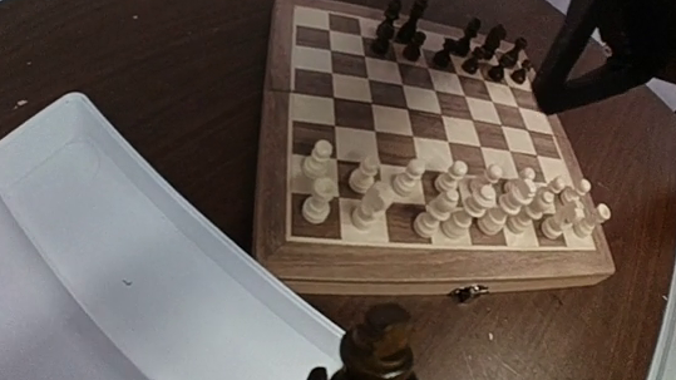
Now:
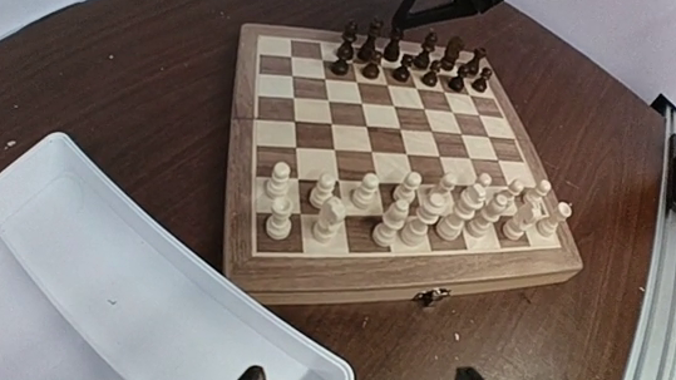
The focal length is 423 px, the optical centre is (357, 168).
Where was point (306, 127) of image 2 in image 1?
[345, 104]
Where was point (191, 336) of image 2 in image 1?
[214, 324]
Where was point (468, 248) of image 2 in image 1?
[508, 245]
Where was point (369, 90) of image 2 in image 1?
[409, 72]
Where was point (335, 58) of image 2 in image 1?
[375, 35]
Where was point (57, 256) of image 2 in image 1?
[67, 228]
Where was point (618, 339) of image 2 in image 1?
[642, 347]
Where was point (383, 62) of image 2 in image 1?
[424, 44]
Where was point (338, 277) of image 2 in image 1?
[377, 268]
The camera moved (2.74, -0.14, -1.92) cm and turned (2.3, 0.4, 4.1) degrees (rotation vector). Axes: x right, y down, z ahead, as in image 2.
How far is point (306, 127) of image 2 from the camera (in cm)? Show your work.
In image 1: (345, 104)
Lens distortion: small
Corrected for the turn = (345, 104) rotated by (-2.3, -0.4, -4.1) degrees = (338, 122)
Parallax in x = 338 - 306 = 32 px
Pixels from centre = 338 - 357 = -19 px
Depth = (focal length · move right - pixels from centre · move ahead) / parallax = (423 · 2.74 - (-19) · (-1.92)) / 32 = (1159.02 - 36.48) / 32 = 1122.54 / 32 = 35.1 cm
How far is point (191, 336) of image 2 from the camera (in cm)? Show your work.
In image 1: (214, 324)
Lens distortion: too large to triangulate
Depth ≈ 23.6 cm
